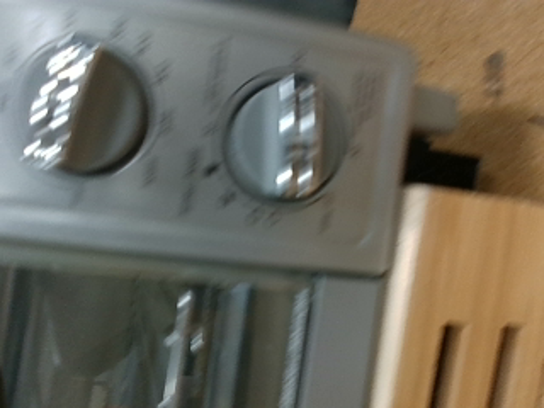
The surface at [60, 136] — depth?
5.6 in.
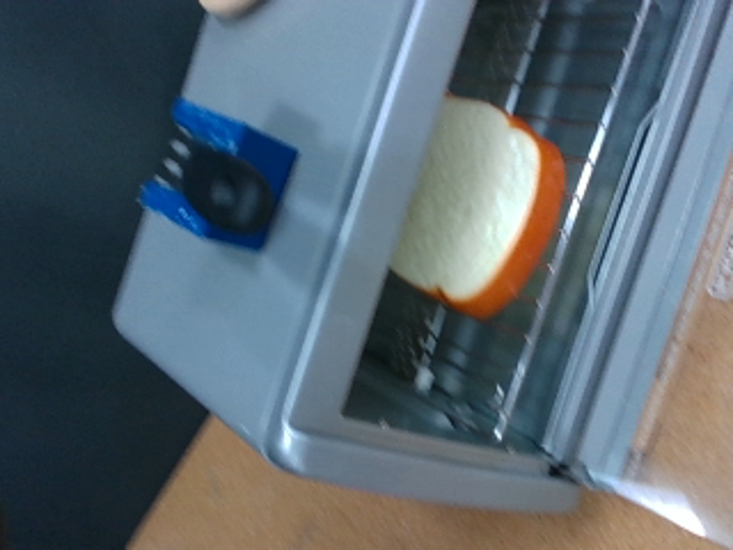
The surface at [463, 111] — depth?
14.8 in.
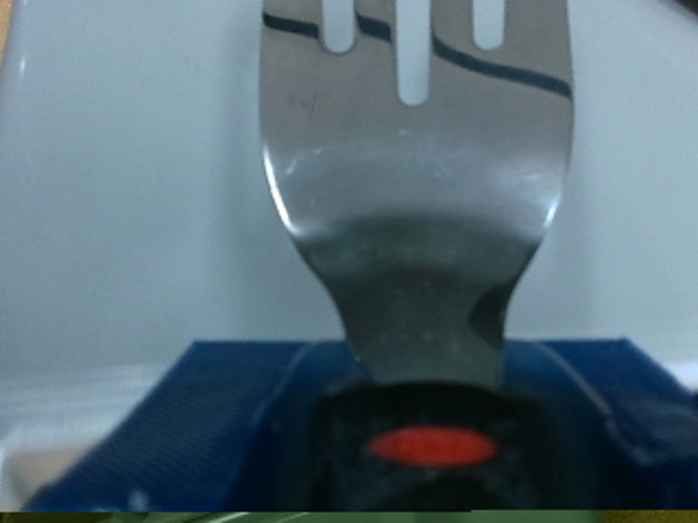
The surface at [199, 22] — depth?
7.7 in.
